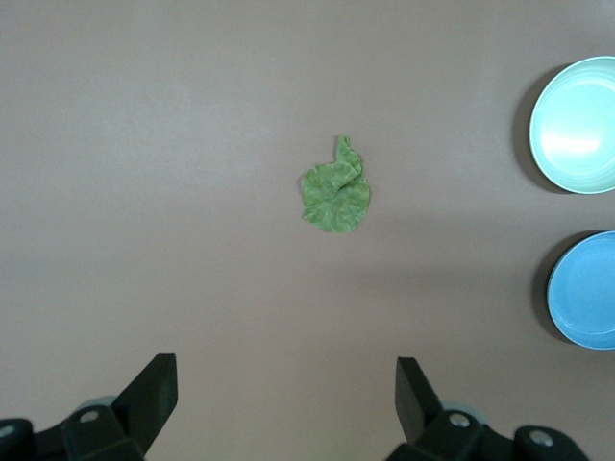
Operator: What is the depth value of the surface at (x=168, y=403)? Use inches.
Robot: around 5.7in
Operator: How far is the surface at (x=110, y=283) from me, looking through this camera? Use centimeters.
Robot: around 61.7cm
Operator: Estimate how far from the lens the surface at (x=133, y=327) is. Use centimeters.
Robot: around 62.9cm
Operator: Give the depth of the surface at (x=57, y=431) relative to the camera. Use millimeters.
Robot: around 106mm
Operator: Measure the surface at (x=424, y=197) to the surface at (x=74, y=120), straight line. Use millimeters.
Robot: around 564mm
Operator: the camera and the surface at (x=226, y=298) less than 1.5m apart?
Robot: yes
